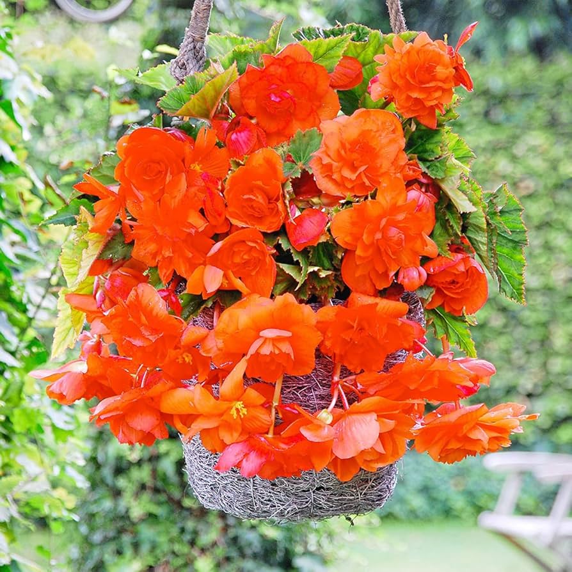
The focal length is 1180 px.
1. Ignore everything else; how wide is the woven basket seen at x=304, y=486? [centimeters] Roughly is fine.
Maybe 21 cm.
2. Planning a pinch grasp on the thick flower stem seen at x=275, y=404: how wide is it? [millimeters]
Looks like 5 mm.
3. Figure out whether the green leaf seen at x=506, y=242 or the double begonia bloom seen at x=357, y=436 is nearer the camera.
Going with the double begonia bloom.
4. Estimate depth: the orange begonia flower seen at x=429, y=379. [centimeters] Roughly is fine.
It's about 93 cm away.
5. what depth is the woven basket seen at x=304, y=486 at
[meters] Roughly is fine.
Around 1.00 m.
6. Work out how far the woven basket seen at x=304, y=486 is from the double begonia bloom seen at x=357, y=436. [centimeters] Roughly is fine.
Roughly 14 cm.
